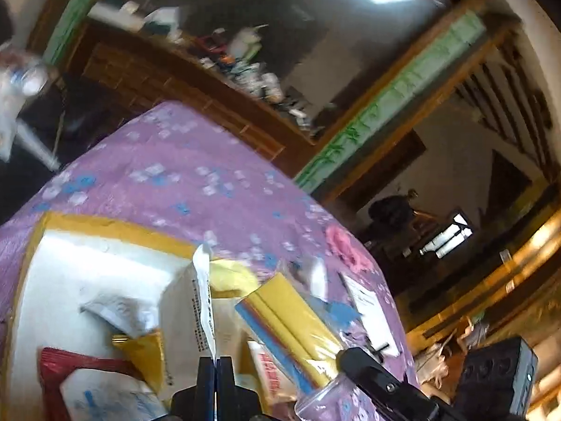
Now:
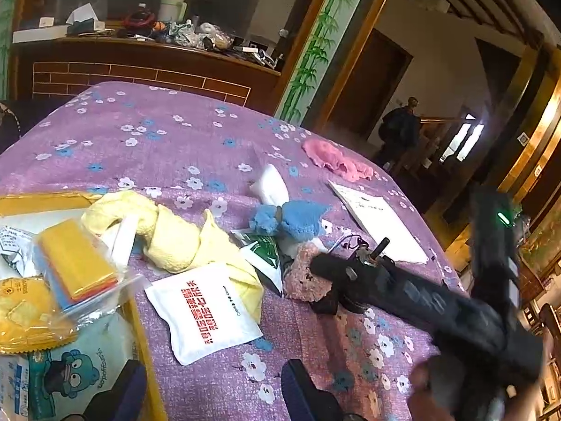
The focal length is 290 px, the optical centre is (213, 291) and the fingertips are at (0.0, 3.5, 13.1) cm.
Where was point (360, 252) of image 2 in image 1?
[368, 349]
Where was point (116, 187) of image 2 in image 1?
[203, 239]
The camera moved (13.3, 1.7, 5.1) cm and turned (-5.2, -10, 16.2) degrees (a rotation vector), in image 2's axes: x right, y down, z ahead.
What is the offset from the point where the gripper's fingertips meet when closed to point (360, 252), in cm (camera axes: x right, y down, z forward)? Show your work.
Match in image 1: (368, 349)
Lens distortion: too large to triangulate
Depth ≈ 27.1 cm
Right of the camera ≈ 15.3 cm
Down from the camera ≈ -4.0 cm
From the fingertips = (right, down, depth) - fingertips = (15.3, -4.0, 27.1) - (0.0, 3.5, 13.1) = (15.3, -7.5, 14.0) cm
Between the fingers? no
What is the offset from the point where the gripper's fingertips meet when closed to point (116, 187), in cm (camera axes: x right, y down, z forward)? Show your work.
Match in image 1: (203, 239)
Lens distortion: too large to triangulate
Depth ≈ 29.1 cm
Right of the camera ≈ -10.7 cm
Down from the camera ≈ -11.5 cm
From the fingertips = (right, down, depth) - fingertips = (-10.7, -11.5, 29.1) - (0.0, 3.5, 13.1) = (-10.7, -15.0, 16.0) cm
Between the fingers? no
